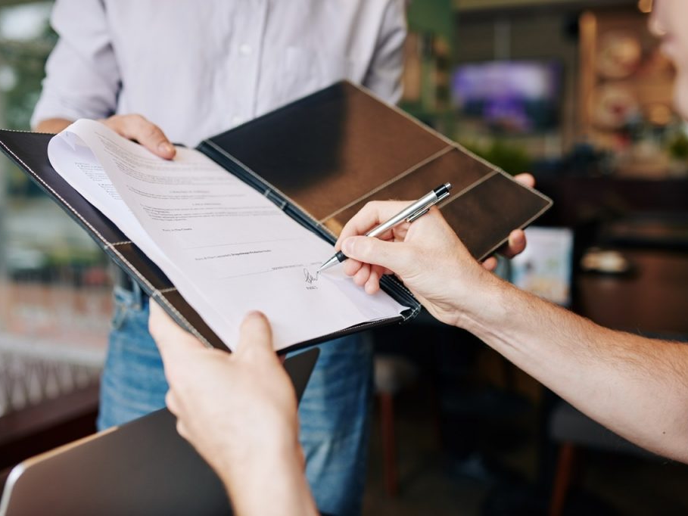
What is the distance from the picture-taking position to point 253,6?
97cm

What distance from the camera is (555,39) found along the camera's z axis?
7.80 meters

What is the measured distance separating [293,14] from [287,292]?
21.7 inches

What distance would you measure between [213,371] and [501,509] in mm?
1912

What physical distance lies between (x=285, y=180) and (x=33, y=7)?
174cm

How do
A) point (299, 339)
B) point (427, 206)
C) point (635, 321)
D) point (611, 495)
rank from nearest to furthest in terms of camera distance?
point (299, 339) → point (427, 206) → point (635, 321) → point (611, 495)

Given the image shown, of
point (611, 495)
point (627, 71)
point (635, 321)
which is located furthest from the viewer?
point (627, 71)

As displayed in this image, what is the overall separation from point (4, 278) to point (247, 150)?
1.73m

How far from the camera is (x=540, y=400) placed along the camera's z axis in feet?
6.96

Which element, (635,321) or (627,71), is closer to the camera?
(635,321)

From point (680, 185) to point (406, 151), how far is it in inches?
207

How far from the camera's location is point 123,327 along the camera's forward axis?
0.96m

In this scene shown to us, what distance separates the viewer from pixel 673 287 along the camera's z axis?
2.40m

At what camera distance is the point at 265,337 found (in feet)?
1.67

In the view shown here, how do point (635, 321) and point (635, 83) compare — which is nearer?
point (635, 321)

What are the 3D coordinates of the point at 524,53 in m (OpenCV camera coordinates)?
(2.19, -2.48, 7.94)

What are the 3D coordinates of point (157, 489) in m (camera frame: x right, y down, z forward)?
(-0.18, 0.23, 0.65)

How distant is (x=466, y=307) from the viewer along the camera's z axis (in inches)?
29.8

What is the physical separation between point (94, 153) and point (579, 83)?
8010 mm

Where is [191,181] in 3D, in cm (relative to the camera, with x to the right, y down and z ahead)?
(-17, -8, 72)

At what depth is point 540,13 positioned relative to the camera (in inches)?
290

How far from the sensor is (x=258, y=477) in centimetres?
47

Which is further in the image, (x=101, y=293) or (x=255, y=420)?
(x=101, y=293)
